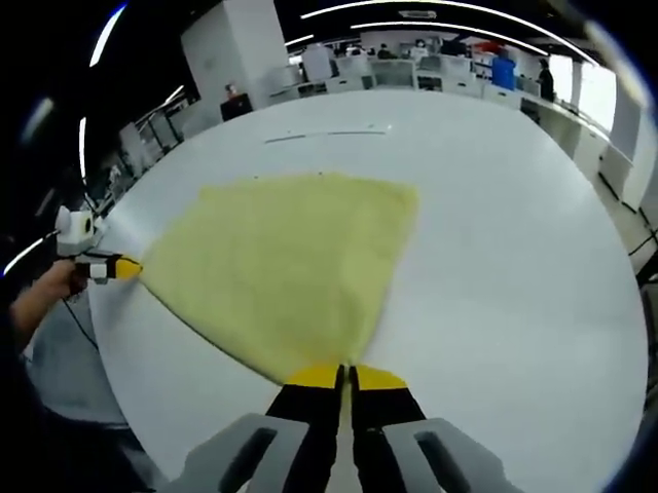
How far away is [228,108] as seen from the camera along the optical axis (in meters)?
1.84

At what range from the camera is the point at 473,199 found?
7.66 inches

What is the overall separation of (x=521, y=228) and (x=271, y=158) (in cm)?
39.4

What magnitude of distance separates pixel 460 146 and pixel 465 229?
205mm

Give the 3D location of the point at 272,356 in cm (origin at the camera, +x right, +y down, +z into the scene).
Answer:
(-4.6, 6.1, 13.0)

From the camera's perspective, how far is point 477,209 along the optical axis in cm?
18.5

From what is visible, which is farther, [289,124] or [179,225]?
[289,124]

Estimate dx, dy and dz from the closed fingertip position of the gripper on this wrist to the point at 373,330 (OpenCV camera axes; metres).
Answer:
(0.009, -0.013, 0.008)

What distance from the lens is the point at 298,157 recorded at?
0.33 m

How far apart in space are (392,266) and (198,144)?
115.5 cm

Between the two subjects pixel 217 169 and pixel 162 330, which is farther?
pixel 217 169

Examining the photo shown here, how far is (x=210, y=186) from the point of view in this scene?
13.47 inches

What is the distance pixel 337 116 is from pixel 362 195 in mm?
391

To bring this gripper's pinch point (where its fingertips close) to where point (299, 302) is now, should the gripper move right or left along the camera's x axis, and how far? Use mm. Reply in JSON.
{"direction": "left", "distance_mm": 41}

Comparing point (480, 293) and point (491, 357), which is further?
point (480, 293)

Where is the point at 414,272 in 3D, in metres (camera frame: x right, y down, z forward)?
(0.054, 0.006, 0.157)

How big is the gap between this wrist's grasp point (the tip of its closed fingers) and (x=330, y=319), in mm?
29

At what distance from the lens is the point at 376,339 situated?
132mm

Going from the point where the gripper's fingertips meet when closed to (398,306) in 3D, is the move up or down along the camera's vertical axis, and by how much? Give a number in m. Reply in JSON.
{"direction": "up", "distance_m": 0.027}

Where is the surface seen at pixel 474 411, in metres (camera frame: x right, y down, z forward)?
(0.078, 0.087, 0.089)

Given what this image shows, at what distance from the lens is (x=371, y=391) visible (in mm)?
78

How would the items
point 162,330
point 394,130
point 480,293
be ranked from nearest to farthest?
point 480,293 → point 162,330 → point 394,130

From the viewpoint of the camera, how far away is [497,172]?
0.22 meters

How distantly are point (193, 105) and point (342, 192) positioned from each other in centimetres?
371.9

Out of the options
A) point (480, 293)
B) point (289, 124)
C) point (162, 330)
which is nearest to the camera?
point (480, 293)

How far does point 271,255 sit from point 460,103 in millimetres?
732

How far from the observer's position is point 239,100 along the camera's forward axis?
6.024ft
